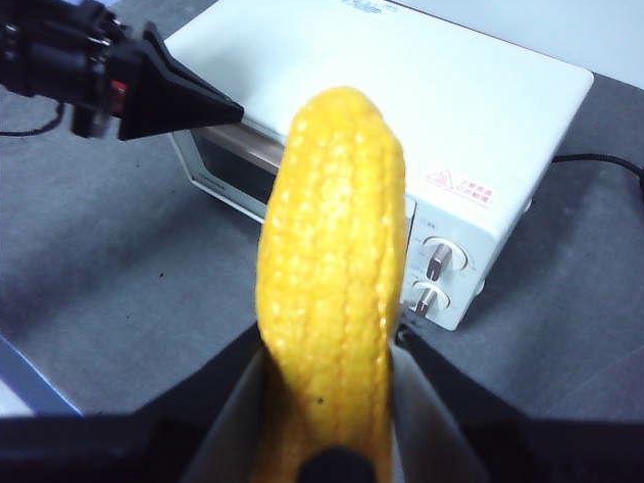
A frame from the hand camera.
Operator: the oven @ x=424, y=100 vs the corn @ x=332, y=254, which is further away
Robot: The oven.
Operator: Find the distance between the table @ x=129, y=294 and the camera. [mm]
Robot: 533 mm.
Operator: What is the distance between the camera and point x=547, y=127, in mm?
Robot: 370 mm.
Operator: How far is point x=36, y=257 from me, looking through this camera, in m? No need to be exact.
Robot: 0.57 m.
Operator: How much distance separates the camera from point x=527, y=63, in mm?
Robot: 411 mm.
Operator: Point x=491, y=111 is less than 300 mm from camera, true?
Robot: No.
